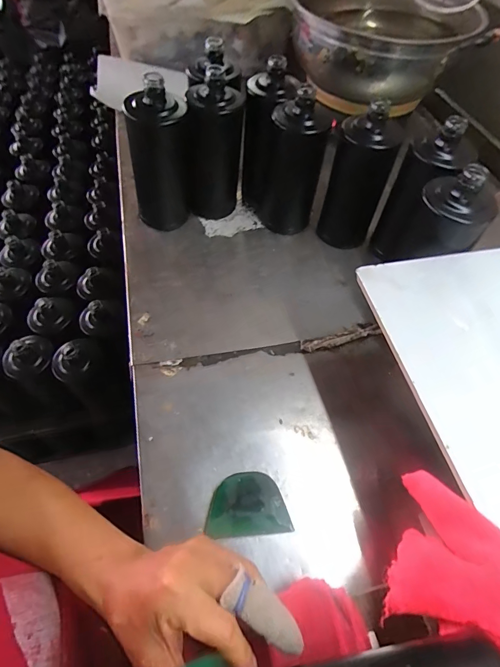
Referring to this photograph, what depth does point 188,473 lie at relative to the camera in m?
0.378

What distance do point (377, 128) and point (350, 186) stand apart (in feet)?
0.262

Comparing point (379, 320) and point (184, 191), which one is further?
point (184, 191)

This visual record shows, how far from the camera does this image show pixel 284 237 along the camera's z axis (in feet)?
1.968

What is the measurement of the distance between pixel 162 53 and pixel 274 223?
1.769 feet

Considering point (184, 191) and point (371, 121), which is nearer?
point (371, 121)

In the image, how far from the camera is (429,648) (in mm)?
215

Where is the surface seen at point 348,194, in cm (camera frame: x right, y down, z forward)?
(14.3, -20.1, 53.8)

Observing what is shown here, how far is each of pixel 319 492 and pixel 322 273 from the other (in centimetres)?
30.9

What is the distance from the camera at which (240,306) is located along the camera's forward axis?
51.6cm

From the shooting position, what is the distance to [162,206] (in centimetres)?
57.2

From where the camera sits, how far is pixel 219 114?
475 millimetres

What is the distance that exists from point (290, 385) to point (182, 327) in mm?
157

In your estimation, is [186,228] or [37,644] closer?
[37,644]

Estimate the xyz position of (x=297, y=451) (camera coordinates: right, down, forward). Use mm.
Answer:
(52, 127, 399)

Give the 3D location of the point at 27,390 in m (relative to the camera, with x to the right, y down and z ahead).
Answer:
(-0.387, 0.099, 0.647)

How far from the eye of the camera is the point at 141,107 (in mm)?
453

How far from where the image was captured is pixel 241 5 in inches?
33.62

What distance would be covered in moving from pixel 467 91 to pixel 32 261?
36.61 inches

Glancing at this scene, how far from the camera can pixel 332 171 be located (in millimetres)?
520

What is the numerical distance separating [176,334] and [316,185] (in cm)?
30.1

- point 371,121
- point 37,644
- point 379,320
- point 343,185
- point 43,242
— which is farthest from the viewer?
point 43,242

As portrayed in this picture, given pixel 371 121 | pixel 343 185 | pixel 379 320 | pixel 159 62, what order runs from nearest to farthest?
pixel 379 320 < pixel 371 121 < pixel 343 185 < pixel 159 62
